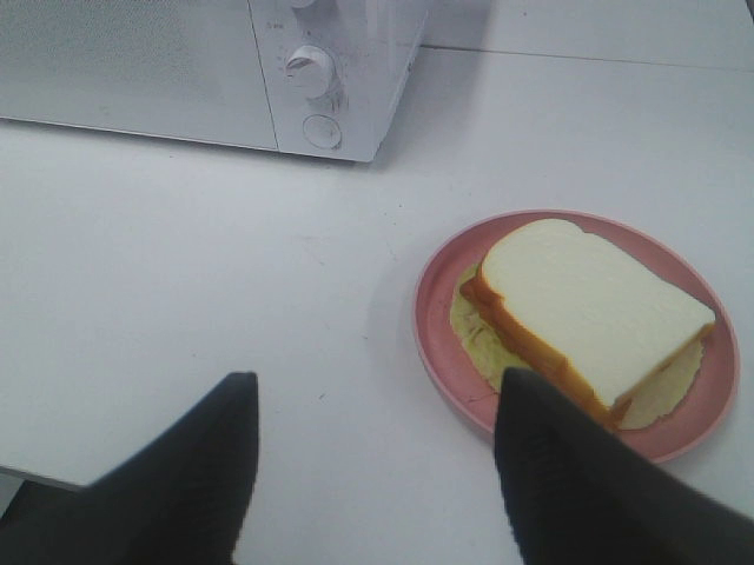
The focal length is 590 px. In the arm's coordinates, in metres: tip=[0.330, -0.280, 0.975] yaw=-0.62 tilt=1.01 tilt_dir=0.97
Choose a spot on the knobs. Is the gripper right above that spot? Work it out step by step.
Knobs: at (311, 70)
Where the gripper would land: below the image
Error right in the image ~ -0.048 m
Error up in the image ~ 0.350 m
Image right, in the arm's axes = (cos(yaw), sin(yaw)) = (cos(-0.62), sin(-0.62)) = (0.814, -0.581)
Image up, in the arm's axes = (-sin(yaw), cos(yaw)) = (0.581, 0.814)
Move = error right * image right + error up * image up = -0.048 * (0.814, -0.581) + 0.350 * (0.581, 0.814) = (0.164, 0.313) m
Target = tip + move = (0.330, -0.280) + (0.164, 0.313) = (0.494, 0.033) m
Length of the move = sqrt(0.164**2 + 0.313**2) = 0.353 m
Lined up (within 0.02 m)? 0.353 >= 0.02, so no
